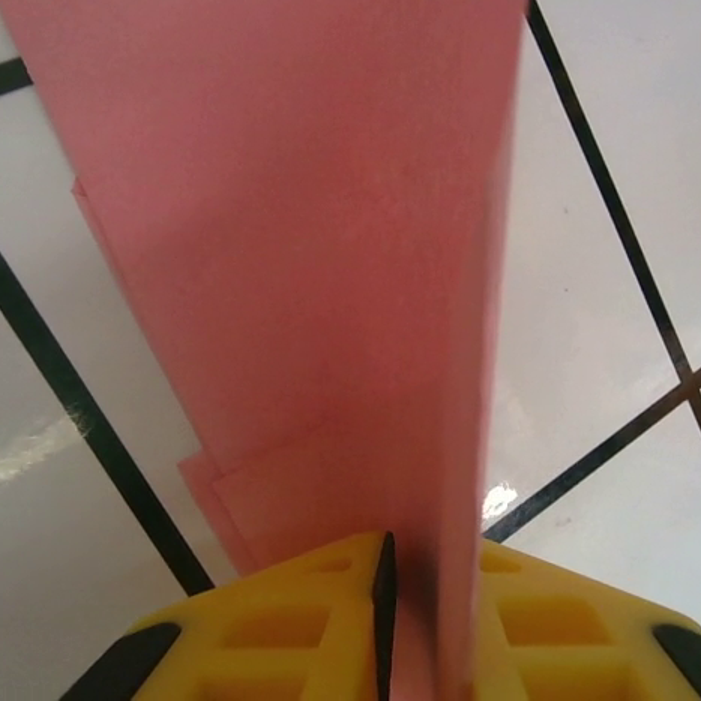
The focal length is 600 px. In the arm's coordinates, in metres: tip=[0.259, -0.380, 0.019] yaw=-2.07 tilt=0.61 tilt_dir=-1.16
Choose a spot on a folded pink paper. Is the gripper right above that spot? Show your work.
Folded pink paper: at (306, 236)
Spot straight below the gripper: (402, 548)
Offset right in the image ≈ -0.017 m
Offset up in the image ≈ 0.051 m
Image right, in the arm's axes = (cos(yaw), sin(yaw)) = (cos(-2.07), sin(-2.07)) = (-0.479, -0.878)
Image up, in the arm's axes = (-sin(yaw), cos(yaw)) = (0.878, -0.479)
Move = offset right · image right + offset up · image up = -0.017 · (-0.479, -0.878) + 0.051 · (0.878, -0.479) = (0.053, -0.010) m
Target = tip + move = (0.259, -0.380) + (0.053, -0.010) = (0.312, -0.390) m
Distance to move = √(0.053² + (-0.010)²) = 0.054 m
Lined up (within 0.02 m)? 0.054 ≥ 0.02, so no
